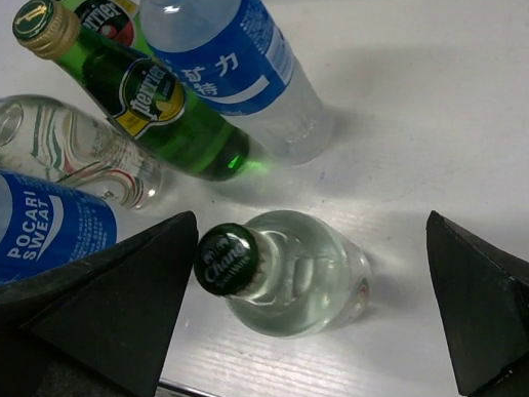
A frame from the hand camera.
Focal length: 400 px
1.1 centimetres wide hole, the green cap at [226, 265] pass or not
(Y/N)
N.
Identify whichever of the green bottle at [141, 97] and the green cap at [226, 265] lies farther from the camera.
The green bottle.
